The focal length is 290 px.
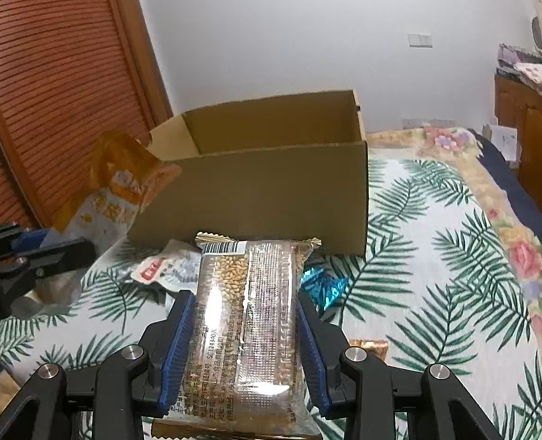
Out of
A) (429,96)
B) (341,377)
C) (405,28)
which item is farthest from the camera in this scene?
(429,96)

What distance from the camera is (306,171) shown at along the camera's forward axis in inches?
9.69

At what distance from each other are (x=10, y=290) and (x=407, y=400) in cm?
18.1

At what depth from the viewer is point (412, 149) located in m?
1.104

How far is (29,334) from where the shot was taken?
9.85 inches

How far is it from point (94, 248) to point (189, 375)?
10.8 cm

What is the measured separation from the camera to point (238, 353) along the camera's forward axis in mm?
99

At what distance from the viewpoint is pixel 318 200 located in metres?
0.262

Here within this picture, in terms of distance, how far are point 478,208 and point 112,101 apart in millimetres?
1238

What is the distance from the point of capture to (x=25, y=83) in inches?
23.19

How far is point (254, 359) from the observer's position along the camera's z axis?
9.6 centimetres

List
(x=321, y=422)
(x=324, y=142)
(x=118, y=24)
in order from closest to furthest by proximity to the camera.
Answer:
(x=321, y=422) < (x=324, y=142) < (x=118, y=24)

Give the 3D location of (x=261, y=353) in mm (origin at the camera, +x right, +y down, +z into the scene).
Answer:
(-3, 49, 98)

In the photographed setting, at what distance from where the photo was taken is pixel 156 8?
1709 millimetres

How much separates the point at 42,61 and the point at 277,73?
160.4cm

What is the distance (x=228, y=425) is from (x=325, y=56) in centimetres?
210.2

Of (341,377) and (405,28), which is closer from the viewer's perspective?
(341,377)

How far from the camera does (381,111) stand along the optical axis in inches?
74.70

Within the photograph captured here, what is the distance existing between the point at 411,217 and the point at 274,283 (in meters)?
0.277

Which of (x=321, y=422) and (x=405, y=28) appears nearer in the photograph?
(x=321, y=422)

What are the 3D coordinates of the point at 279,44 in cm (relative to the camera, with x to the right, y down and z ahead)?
(8.8, -123.2, 177.2)

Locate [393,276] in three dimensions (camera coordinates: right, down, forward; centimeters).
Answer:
(12.1, 5.4, 26.1)

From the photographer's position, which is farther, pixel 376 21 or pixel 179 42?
pixel 179 42
